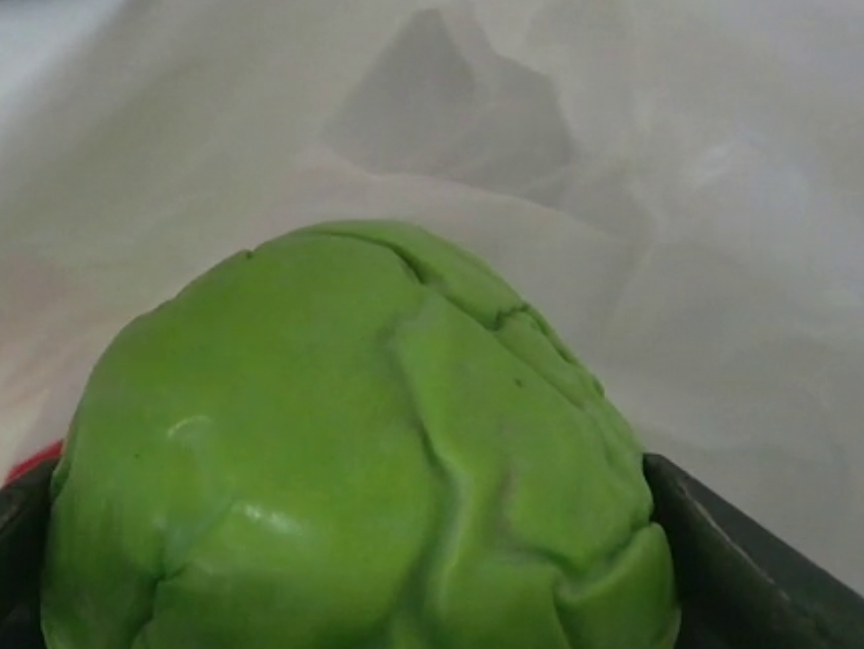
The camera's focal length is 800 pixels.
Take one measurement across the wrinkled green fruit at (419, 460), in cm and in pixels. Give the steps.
Real size ~ 6.1 cm
Edge pixels: (63, 460), (639, 460)
Apparent size = 639 - 63 = 576 px
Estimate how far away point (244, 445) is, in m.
0.07
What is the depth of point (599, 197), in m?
0.20
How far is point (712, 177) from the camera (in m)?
0.19
